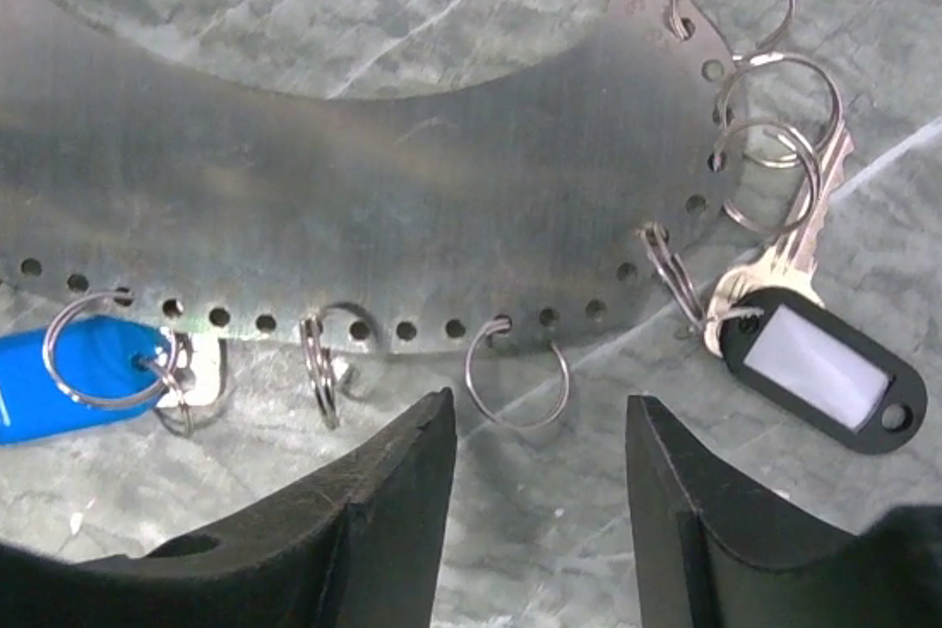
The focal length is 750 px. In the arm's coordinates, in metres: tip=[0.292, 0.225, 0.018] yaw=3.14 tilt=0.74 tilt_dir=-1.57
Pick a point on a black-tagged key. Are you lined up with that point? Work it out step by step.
Black-tagged key: at (800, 356)
Spot straight below the gripper: (543, 400)
Offset right in the picture ≈ 0.054 m
Offset up in the picture ≈ 0.010 m
Picture right, in the arm's axes = (cos(yaw), sin(yaw)) = (cos(3.14), sin(3.14)) = (-1.000, 0.002)
Picture up, in the arm's axes = (-sin(yaw), cos(yaw)) = (-0.002, -1.000)
Move = offset right × picture right + offset up × picture up = 0.054 × (-1.000, 0.002) + 0.010 × (-0.002, -1.000) = (-0.054, -0.010) m
Goal = tip + move = (0.292, 0.225) + (-0.054, -0.010) = (0.238, 0.215) m
Distance to move = √((-0.054)² + (-0.010)²) = 0.055 m
Lined up (within 0.02 m)? 0.055 ≥ 0.02, so no
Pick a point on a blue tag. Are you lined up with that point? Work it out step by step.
Blue tag: at (4, 402)
Spot straight below the gripper: (543, 400)
Offset right in the picture ≈ -0.111 m
Offset up in the picture ≈ 0.001 m
Picture right, in the arm's axes = (cos(yaw), sin(yaw)) = (cos(3.14), sin(3.14)) = (-1.000, 0.002)
Picture up, in the arm's axes = (-sin(yaw), cos(yaw)) = (-0.002, -1.000)
Move = offset right × picture right + offset up × picture up = -0.111 × (-1.000, 0.002) + 0.001 × (-0.002, -1.000) = (0.111, -0.001) m
Goal = tip + move = (0.292, 0.225) + (0.111, -0.001) = (0.403, 0.224) m
Distance to move = √(0.111² + (-0.001)²) = 0.111 m
Lined up (within 0.02 m)? 0.111 ≥ 0.02, so no
